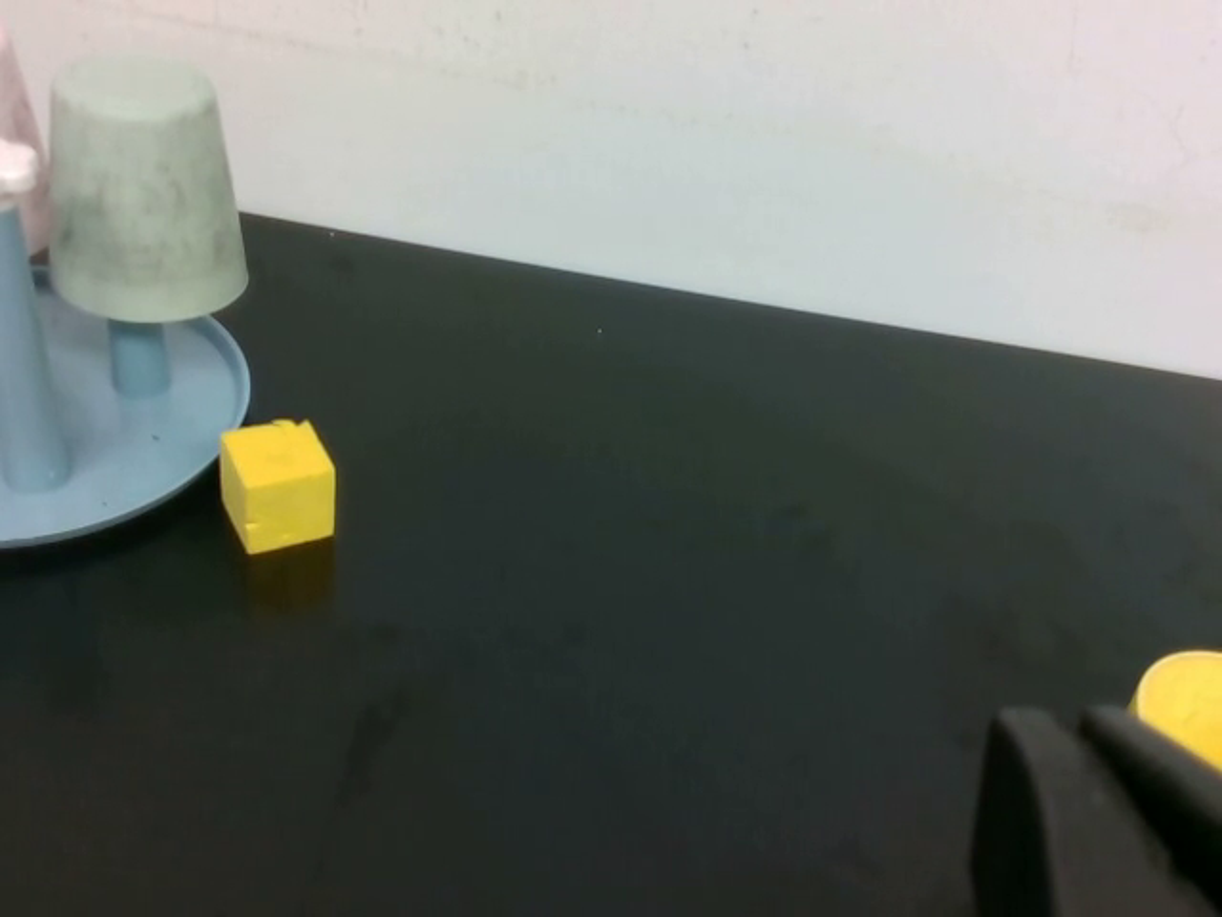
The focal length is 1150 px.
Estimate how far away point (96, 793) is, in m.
0.301
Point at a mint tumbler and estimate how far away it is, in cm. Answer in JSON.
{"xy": [144, 188], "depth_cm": 35.0}
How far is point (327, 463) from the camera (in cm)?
37.1
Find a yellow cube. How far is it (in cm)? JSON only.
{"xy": [277, 488], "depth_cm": 36.2}
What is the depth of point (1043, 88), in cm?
49.1
